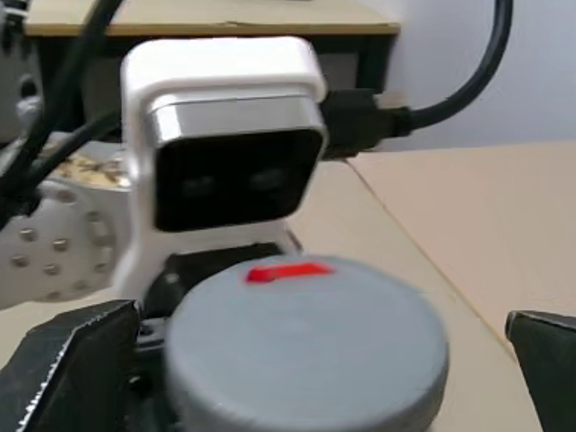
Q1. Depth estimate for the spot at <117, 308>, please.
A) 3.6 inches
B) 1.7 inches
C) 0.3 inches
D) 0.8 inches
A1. A

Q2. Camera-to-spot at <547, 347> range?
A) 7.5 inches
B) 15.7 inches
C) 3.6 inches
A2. C

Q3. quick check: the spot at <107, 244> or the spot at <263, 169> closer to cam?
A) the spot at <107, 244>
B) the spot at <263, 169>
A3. B

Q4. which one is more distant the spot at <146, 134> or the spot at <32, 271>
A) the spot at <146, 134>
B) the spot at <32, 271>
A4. B

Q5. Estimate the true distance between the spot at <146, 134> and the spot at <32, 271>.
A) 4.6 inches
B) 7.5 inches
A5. A

